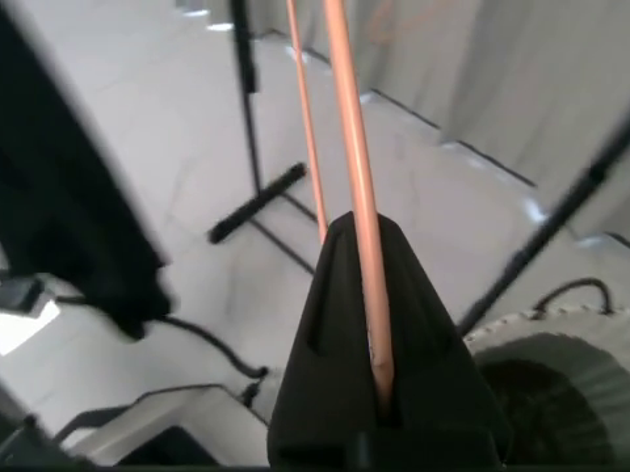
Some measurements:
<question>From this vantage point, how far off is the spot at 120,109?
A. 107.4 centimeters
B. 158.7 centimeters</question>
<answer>B</answer>
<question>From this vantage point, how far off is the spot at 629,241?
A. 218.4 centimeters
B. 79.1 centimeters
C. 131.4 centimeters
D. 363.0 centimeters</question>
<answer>C</answer>
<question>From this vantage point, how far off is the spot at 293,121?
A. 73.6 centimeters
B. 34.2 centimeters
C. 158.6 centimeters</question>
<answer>C</answer>
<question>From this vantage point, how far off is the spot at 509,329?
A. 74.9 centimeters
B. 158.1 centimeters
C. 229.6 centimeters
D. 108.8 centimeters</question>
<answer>A</answer>
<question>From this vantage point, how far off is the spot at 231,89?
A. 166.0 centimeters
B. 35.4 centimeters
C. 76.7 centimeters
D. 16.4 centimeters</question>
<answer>A</answer>
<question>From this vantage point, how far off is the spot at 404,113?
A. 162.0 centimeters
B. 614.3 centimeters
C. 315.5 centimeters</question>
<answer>A</answer>
